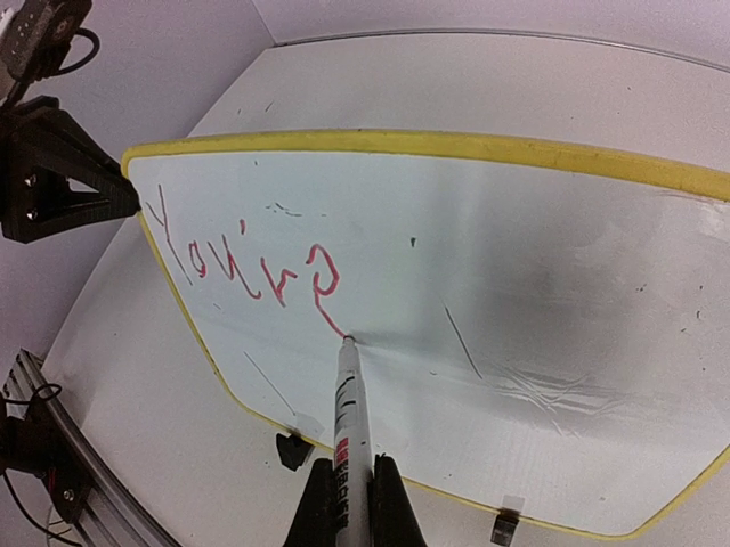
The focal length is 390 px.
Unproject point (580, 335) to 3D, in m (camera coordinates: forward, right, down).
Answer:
(0.104, 0.067, 0.018)

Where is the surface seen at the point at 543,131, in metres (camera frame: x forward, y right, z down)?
(0.351, 0.188, -0.145)

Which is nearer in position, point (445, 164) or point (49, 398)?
point (445, 164)

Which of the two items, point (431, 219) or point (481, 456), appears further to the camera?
point (481, 456)

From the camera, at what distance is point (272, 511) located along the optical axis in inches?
10.29

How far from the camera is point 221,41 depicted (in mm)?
610

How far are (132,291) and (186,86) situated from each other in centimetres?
37.3

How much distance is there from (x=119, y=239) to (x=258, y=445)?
0.411m

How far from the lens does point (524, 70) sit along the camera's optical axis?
0.406 meters

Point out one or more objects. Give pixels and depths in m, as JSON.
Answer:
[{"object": "marker", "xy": [348, 393], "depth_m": 0.125}]

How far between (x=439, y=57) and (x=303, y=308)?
45.4 centimetres

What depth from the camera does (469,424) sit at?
0.512 ft

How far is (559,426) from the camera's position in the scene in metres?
0.130

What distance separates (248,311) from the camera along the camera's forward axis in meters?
0.194

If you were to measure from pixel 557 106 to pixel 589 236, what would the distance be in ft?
1.181

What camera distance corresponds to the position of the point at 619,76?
0.353 meters

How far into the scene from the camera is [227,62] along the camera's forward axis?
2.080ft

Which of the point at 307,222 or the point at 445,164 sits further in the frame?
the point at 307,222
